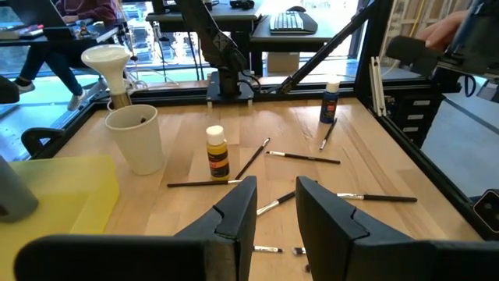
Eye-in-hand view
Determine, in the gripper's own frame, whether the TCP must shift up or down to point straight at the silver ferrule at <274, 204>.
Down.
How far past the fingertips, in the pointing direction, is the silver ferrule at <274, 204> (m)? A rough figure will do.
About 0.24 metres.
